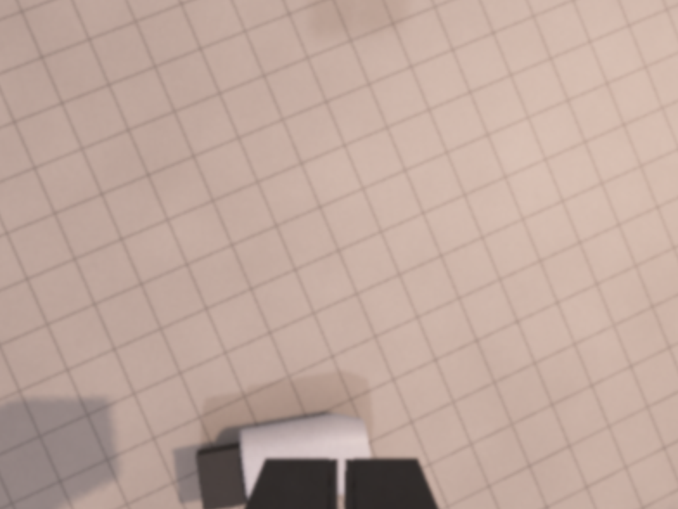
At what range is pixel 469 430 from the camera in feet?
0.677

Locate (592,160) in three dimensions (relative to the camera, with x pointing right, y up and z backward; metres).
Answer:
(0.066, 0.025, -0.207)

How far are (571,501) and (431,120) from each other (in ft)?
0.341

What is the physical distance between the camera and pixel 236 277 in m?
0.197

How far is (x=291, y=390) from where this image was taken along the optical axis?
200mm

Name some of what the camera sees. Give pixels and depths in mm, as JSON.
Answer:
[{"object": "plug", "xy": [275, 440], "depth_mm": 189}]

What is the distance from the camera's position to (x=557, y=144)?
0.205 m

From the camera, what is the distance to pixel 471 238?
0.669 feet

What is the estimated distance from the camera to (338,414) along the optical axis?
19.5 cm

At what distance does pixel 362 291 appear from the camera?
201mm

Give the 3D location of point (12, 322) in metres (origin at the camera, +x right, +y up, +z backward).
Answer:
(-0.076, -0.016, -0.191)

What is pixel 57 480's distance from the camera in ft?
0.638
